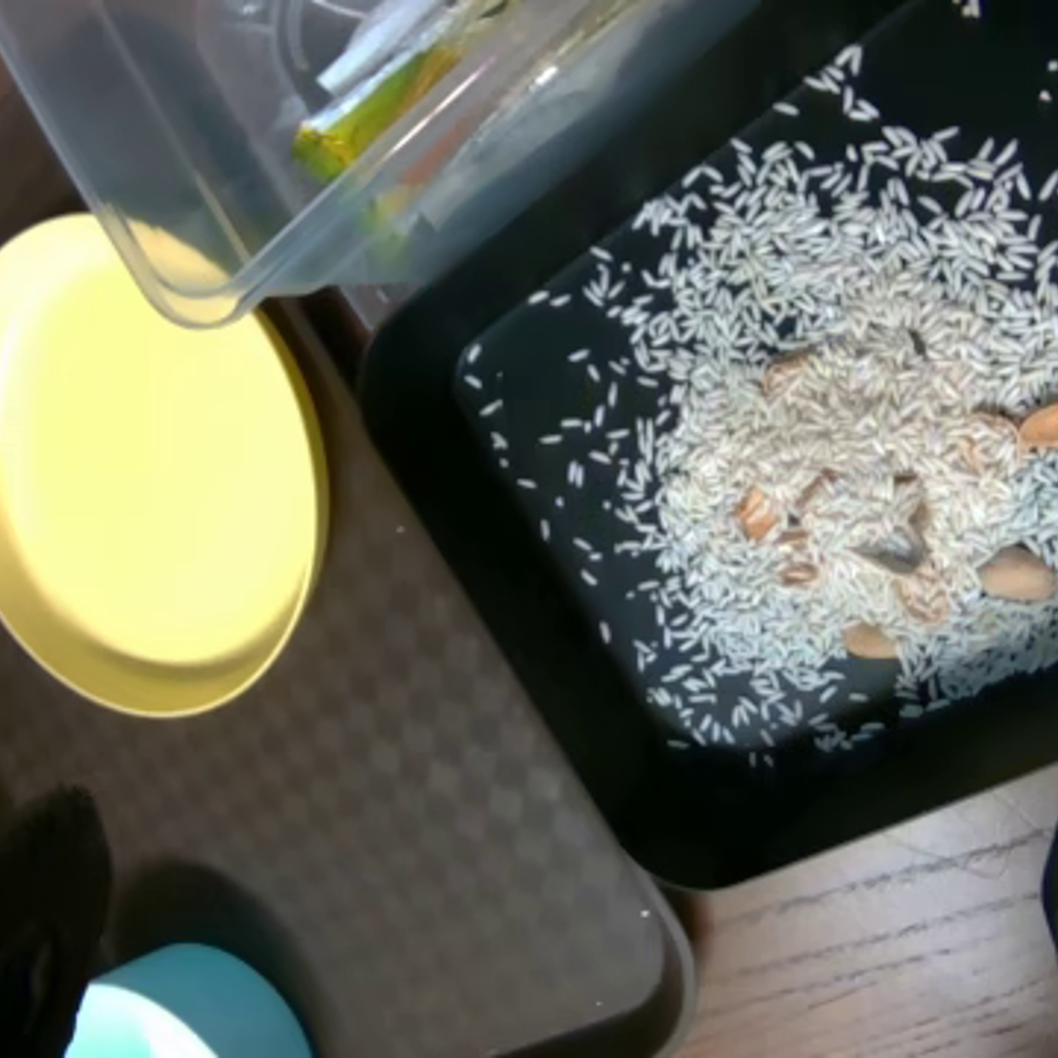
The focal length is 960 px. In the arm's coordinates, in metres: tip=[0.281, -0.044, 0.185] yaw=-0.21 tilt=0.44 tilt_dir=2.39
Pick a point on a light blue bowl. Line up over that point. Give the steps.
Light blue bowl: pixel (183, 1003)
Where the gripper would land: (823, 522)
Gap right in the image ≈ -0.221 m
Gap up in the image ≈ -0.200 m
Image right, in the arm's axes = (cos(yaw), sin(yaw)) = (cos(-0.21), sin(-0.21)) = (0.978, -0.208)
Image up, in the arm's axes = (-sin(yaw), cos(yaw)) = (0.208, 0.978)
Move = gap right × image right + gap up × image up = -0.221 × (0.978, -0.208) + (-0.200) × (0.208, 0.978) = (-0.258, -0.150) m
Goal = tip + move = (0.281, -0.044) + (-0.258, -0.150) = (0.023, -0.194) m
Length of the move = √((-0.258)² + (-0.150)²) = 0.298 m
Lined up to begin with (within 0.02 m)? 0.298 ≥ 0.02, so no
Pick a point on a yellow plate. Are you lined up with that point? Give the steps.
Yellow plate: pixel (133, 456)
Where the gripper would land: (823, 522)
Gap right in the image ≈ -0.257 m
Gap up in the image ≈ 0.003 m
Image right, in the arm's axes = (cos(yaw), sin(yaw)) = (cos(-0.21), sin(-0.21)) = (0.978, -0.208)
Image up, in the arm's axes = (-sin(yaw), cos(yaw)) = (0.208, 0.978)
Move = gap right × image right + gap up × image up = -0.257 × (0.978, -0.208) + 0.003 × (0.208, 0.978) = (-0.251, 0.056) m
Goal = tip + move = (0.281, -0.044) + (-0.251, 0.056) = (0.030, 0.012) m
Length of the move = √((-0.251)² + 0.056²) = 0.257 m
Lined up (within 0.02 m)? 0.257 ≥ 0.02, so no
